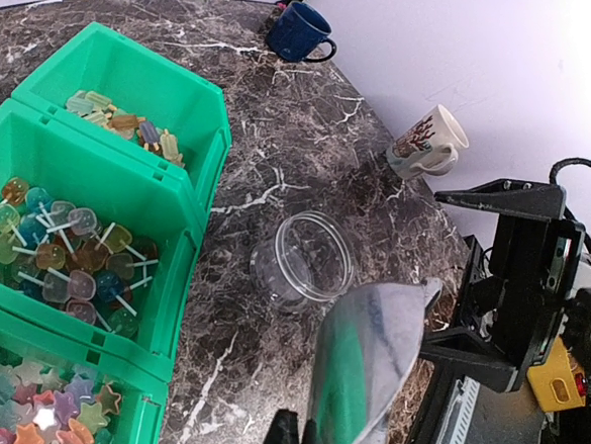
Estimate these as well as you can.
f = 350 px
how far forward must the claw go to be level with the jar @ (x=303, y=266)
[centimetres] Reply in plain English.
Only counting the approach direction, the jar @ (x=303, y=266) is forward of the fingertip plane by 26.9 centimetres.
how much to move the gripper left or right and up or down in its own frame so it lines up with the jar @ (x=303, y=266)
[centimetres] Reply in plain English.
The sideways and vertical offset from the gripper's axis to the jar @ (x=303, y=266) is 0.1 centimetres to the right and 9.4 centimetres down.
